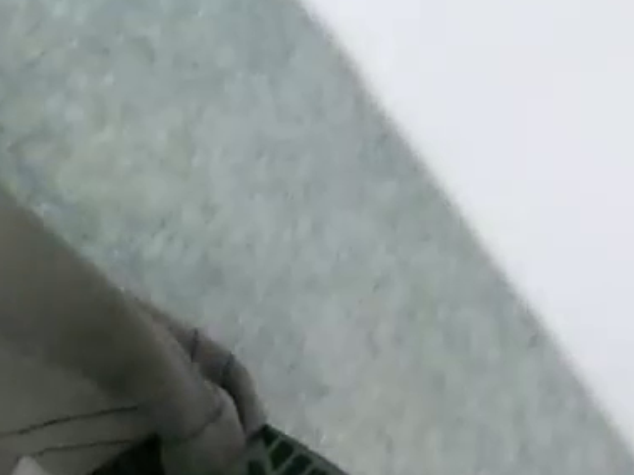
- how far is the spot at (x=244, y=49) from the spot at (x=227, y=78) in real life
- 19 mm.
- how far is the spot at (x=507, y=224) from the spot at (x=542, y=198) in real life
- 29 mm.
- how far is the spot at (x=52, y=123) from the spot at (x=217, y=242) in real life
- 84 mm.
